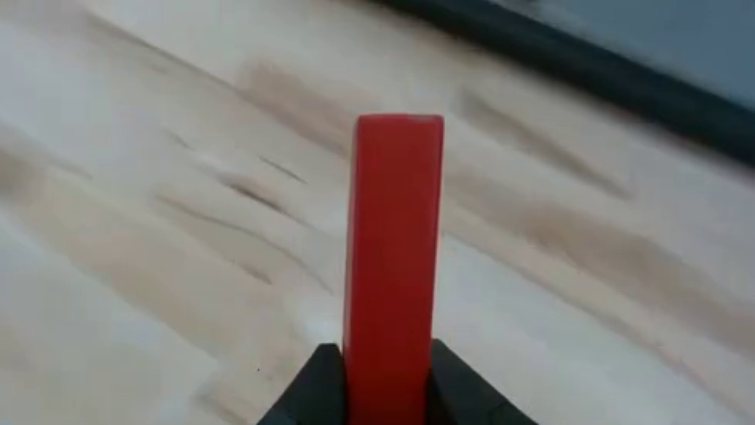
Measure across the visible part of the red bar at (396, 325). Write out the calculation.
Physical size ~ 1.5 cm
Opposite edges: (344, 322), (429, 327)
Apparent size = sqrt((429 - 344)**2 + (327 - 322)**2) = 85 px
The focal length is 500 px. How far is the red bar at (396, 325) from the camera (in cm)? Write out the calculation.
Depth = focal length * physical size / apparent size = 500 * 1.5 / 85 = 8.8 cm
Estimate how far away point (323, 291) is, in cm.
24.9
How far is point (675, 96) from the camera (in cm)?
26.4
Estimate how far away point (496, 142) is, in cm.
27.3
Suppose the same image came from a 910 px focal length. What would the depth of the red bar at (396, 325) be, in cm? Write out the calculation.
Depth = focal length * physical size / apparent size = 910 * 1.5 / 85 = 16.1 cm
